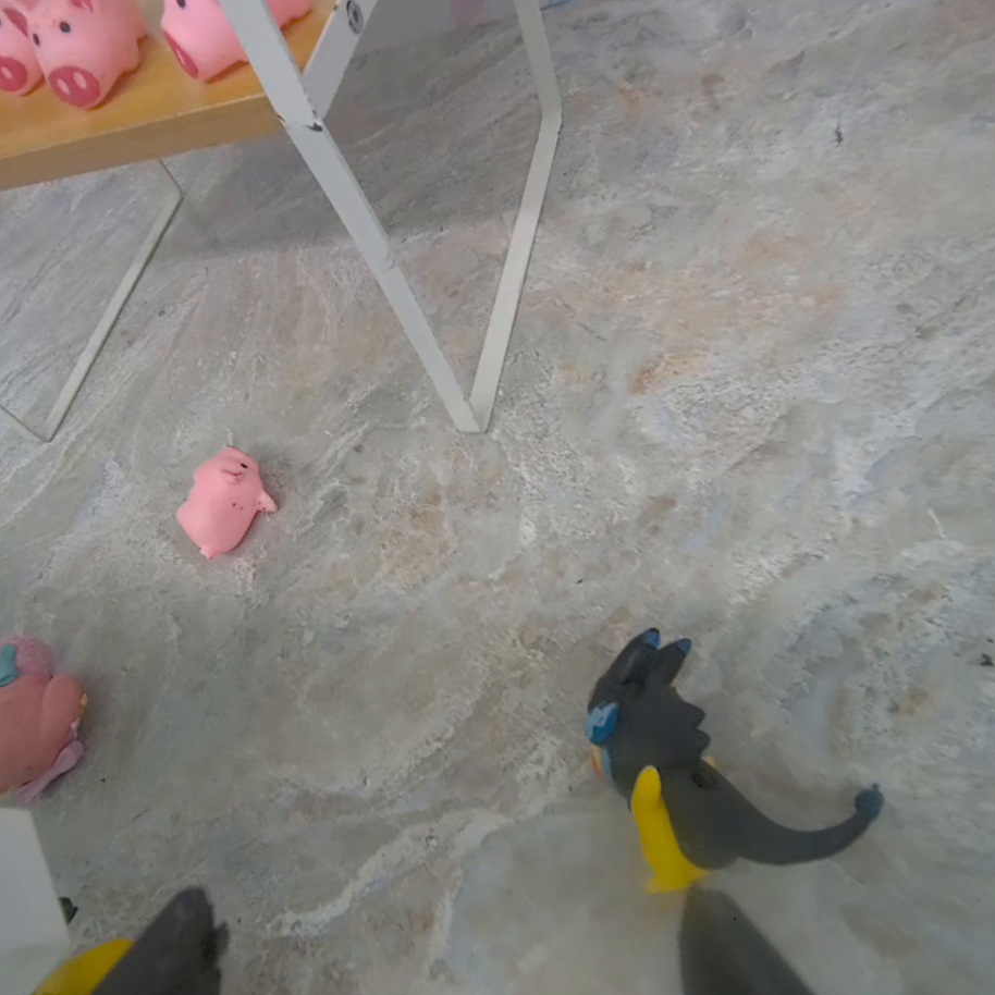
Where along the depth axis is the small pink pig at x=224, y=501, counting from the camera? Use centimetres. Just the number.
33.4

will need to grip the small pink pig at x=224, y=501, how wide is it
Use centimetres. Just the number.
4.2

